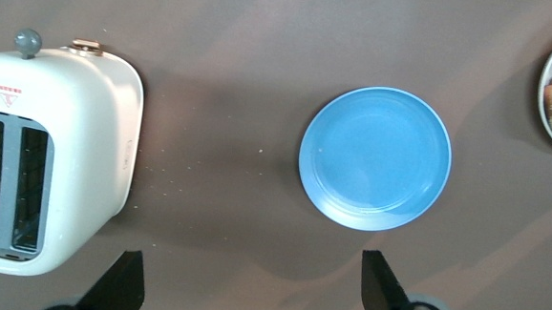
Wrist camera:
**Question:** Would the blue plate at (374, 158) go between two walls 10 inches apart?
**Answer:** Yep

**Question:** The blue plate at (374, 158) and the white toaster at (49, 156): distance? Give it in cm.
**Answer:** 38.6

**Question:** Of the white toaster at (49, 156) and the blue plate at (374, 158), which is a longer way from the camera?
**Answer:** blue plate

